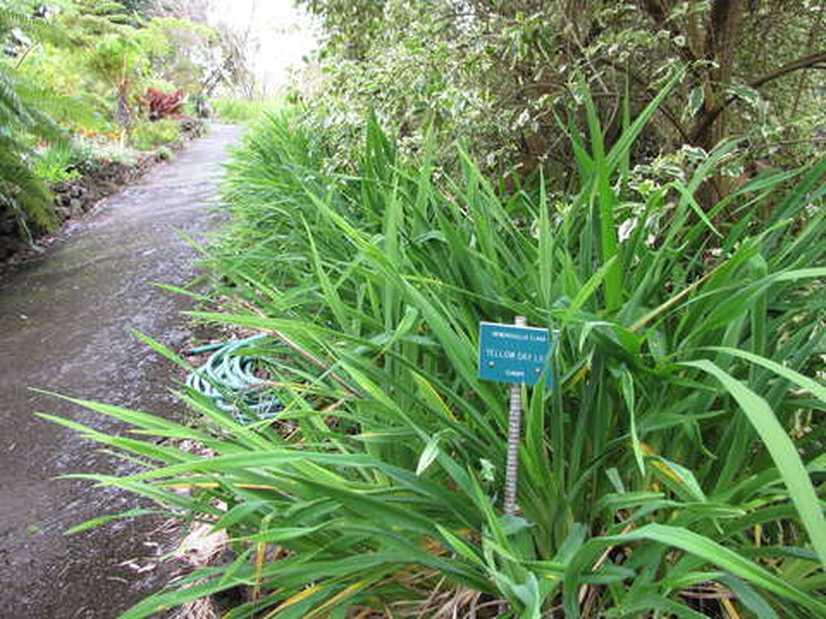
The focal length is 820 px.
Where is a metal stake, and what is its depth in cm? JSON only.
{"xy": [513, 441], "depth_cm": 143.7}
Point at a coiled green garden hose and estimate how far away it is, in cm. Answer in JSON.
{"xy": [234, 382], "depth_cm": 261.7}
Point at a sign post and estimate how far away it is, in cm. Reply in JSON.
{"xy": [517, 370], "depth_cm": 143.8}
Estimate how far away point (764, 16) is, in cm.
250.9
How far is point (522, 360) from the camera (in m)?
1.436
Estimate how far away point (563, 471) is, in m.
1.516
